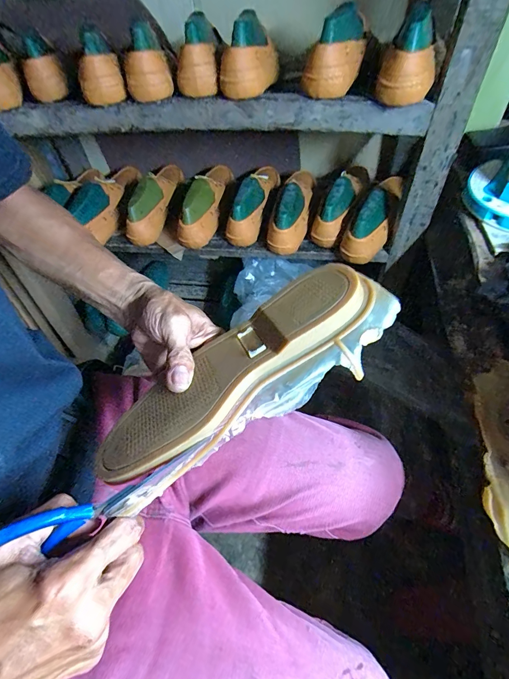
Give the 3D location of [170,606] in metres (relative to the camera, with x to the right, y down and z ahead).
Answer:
(-0.079, 0.252, 0.322)

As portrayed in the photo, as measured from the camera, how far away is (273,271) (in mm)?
828

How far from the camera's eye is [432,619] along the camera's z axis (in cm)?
65.7

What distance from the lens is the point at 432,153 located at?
56.8 cm

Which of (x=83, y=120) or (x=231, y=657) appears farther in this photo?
(x=83, y=120)

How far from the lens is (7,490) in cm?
26.2

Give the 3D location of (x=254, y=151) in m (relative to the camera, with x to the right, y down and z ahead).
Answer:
(0.001, -0.555, 1.030)

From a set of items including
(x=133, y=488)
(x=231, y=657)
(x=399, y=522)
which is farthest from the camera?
(x=399, y=522)

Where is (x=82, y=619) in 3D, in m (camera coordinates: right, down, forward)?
(-0.101, 0.164, 0.200)

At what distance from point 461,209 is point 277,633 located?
652 mm

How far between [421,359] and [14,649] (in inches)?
24.75

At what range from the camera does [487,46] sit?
45.8cm

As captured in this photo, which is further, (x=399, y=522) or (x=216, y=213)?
(x=216, y=213)

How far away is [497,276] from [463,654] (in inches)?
26.38

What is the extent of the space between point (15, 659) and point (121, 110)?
71.0 centimetres

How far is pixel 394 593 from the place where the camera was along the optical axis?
70.3 cm

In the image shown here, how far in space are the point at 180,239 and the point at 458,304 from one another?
0.57m

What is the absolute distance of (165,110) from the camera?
22.83 inches

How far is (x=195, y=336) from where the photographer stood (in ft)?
1.12

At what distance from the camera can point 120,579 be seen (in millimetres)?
230

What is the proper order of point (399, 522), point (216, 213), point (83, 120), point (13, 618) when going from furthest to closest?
point (216, 213) → point (399, 522) → point (83, 120) → point (13, 618)

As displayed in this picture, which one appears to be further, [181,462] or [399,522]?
[399,522]

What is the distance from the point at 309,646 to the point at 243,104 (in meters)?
0.71
